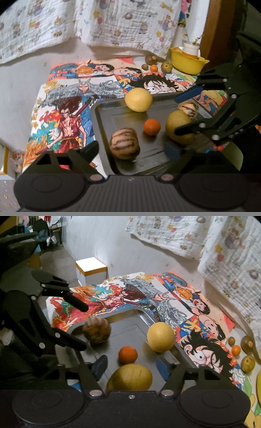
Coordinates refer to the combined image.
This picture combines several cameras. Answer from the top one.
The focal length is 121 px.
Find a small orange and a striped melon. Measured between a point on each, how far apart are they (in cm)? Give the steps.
Small orange: at (151, 126), depth ≈ 22.8 cm
Striped melon: at (124, 145), depth ≈ 16.0 cm
Difference across the image ≈ 5.1 cm
Depth difference = 22.8 - 16.0 = 6.8 cm
Distance = √(difference across the image² + depth difference²) = √(5.1² + 6.8²) = 8.5 cm
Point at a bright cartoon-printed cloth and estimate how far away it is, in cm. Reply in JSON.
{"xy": [65, 101], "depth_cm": 26.7}
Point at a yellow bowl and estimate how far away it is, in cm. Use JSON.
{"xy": [187, 65], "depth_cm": 49.9}
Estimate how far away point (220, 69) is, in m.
0.16
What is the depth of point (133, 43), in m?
0.48
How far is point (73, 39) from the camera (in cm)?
38.4
